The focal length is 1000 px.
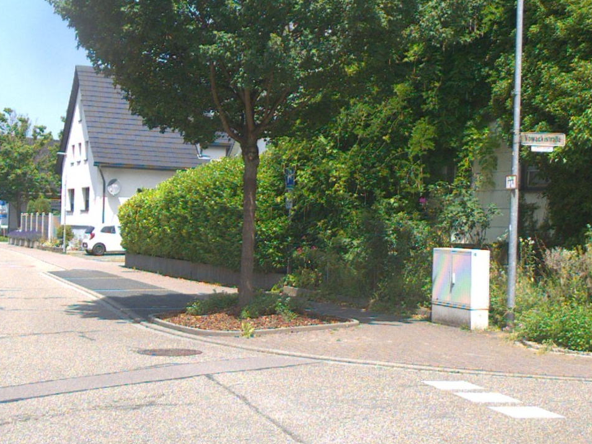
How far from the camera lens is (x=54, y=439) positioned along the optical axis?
279 inches

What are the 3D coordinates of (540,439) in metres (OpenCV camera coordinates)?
(1.86, 1.58, 7.75)

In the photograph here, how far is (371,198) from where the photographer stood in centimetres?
2251

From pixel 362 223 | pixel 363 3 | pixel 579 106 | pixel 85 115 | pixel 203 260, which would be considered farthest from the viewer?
pixel 85 115

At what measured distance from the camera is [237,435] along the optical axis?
7364mm

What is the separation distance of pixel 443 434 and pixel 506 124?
1134 cm

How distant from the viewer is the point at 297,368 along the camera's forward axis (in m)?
11.1

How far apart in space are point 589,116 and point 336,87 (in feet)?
12.3

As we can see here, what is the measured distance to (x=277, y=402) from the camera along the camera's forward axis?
347 inches

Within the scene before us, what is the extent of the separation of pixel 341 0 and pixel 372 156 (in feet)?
27.8

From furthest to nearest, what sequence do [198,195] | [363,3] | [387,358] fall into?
[198,195], [363,3], [387,358]

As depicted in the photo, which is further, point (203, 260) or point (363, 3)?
point (203, 260)

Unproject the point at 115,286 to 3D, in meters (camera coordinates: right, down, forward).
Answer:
(-4.40, 1.51, 24.23)

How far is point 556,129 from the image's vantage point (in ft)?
53.0

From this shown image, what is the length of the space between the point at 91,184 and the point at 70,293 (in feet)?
102

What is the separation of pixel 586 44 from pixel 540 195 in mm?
3747

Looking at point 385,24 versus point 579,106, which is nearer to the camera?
point 385,24

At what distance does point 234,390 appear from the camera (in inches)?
365

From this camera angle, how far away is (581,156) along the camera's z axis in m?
15.4

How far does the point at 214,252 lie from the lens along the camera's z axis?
88.4 feet

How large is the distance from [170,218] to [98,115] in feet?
82.2

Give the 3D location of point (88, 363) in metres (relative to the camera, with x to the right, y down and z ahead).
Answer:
(-2.30, 1.50, 11.02)

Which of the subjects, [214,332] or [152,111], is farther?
[152,111]
